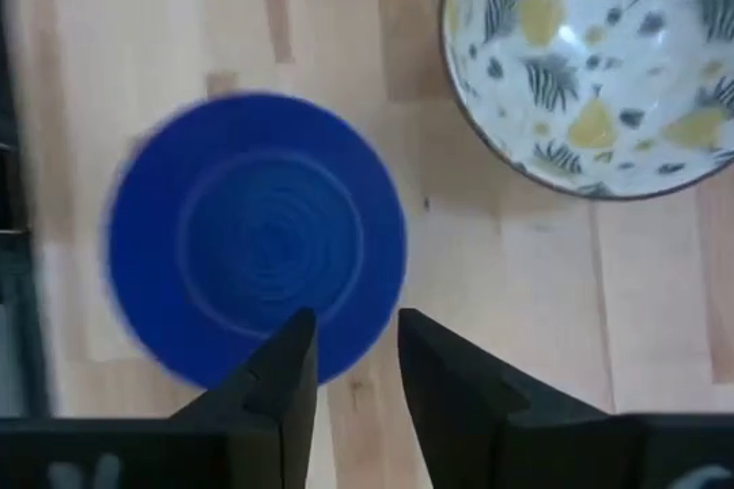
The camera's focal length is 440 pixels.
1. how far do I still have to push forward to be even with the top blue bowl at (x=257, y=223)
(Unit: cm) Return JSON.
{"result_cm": 11}
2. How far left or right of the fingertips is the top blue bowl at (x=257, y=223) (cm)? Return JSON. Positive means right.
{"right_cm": -4}
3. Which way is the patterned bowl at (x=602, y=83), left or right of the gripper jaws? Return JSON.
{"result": "right"}
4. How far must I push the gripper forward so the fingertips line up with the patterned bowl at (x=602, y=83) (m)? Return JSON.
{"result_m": 0.11}
